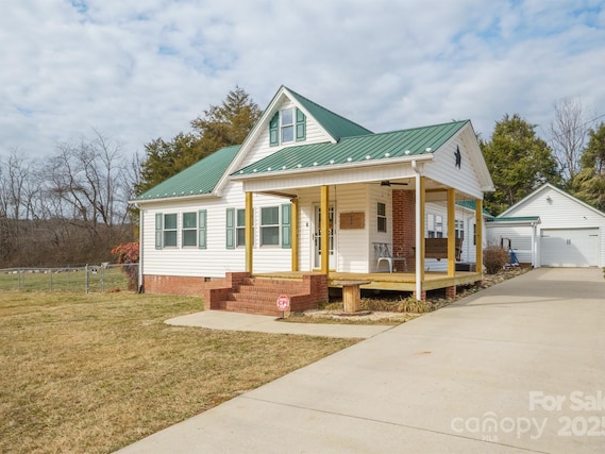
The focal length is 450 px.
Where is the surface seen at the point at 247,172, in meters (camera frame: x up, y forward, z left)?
(1.49, 12.49, 1.52)

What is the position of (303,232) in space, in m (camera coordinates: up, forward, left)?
(-0.16, 14.25, -0.03)

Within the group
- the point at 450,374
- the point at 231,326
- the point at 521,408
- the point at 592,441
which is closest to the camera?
the point at 592,441

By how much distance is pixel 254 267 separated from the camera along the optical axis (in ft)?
49.5

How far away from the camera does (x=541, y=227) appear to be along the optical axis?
89.4ft

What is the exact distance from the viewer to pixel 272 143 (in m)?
14.9

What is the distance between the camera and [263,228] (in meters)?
15.1

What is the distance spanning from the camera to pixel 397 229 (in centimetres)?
1427

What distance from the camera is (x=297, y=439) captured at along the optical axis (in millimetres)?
3656

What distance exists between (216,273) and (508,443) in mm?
13357

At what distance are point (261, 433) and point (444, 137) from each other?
9.03 metres

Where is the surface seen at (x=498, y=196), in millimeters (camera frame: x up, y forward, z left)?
(2680, 39611, -16968)

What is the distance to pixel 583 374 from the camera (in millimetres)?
5203

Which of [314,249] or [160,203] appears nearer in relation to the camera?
[314,249]

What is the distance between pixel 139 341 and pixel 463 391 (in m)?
5.49

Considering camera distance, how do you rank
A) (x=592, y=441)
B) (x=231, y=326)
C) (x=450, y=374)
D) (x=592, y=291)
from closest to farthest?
(x=592, y=441) < (x=450, y=374) < (x=231, y=326) < (x=592, y=291)

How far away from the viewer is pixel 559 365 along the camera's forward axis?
18.4 feet

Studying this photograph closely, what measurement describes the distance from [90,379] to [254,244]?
378 inches

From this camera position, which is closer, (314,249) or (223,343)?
(223,343)

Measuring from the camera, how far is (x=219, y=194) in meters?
15.7

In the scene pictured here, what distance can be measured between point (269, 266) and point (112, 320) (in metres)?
5.58

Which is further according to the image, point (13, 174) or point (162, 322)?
point (13, 174)

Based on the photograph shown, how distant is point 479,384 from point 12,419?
478 cm
